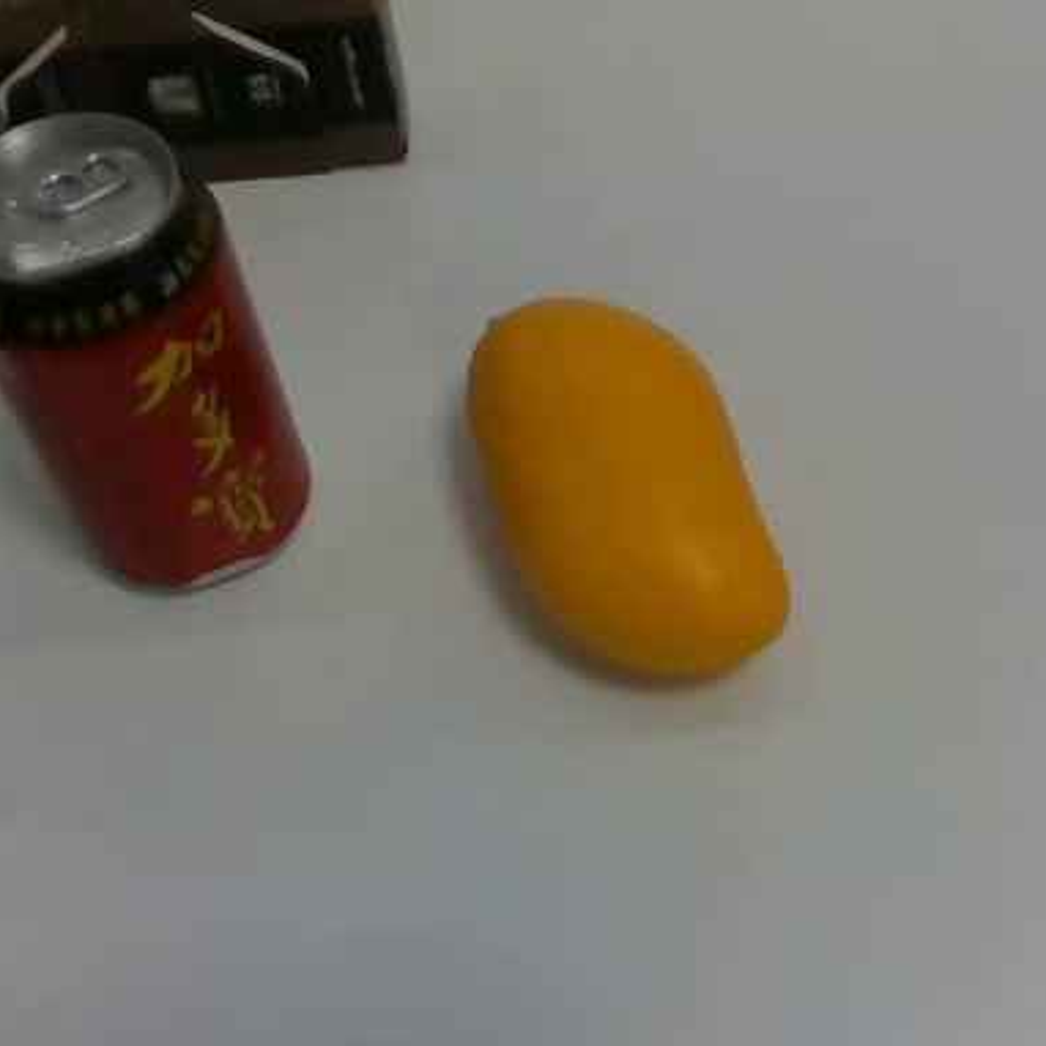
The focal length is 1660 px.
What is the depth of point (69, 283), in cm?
37.0
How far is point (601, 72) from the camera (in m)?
0.594
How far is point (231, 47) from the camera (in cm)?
52.2
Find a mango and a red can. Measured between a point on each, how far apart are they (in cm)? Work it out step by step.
Mango: at (628, 486), depth ≈ 40.0 cm
Red can: at (130, 346), depth ≈ 38.0 cm
Gap across the image ≈ 11.7 cm
Depth gap = 40.0 − 38.0 = 2.0 cm
Total distance = √(gap across the image² + depth gap²) = √(11.7² + 2.0²) = 11.9 cm
